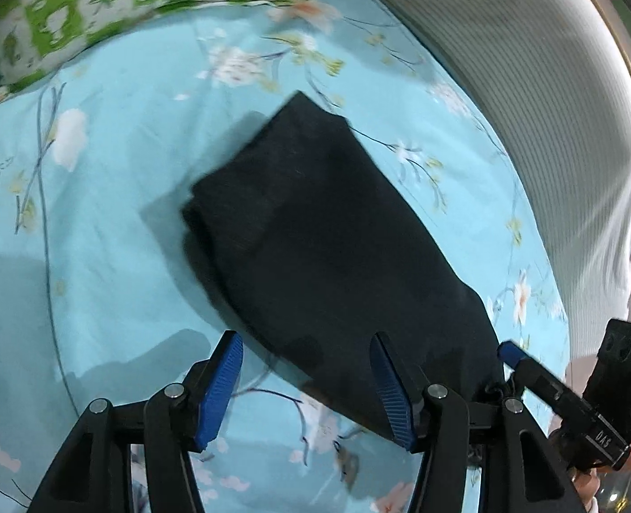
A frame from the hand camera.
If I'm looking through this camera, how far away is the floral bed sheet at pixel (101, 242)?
119 mm
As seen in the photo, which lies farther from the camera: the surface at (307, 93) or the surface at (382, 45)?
the surface at (382, 45)
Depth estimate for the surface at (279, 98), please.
197 mm
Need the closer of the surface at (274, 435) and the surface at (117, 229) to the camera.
the surface at (117, 229)
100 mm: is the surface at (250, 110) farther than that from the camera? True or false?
true
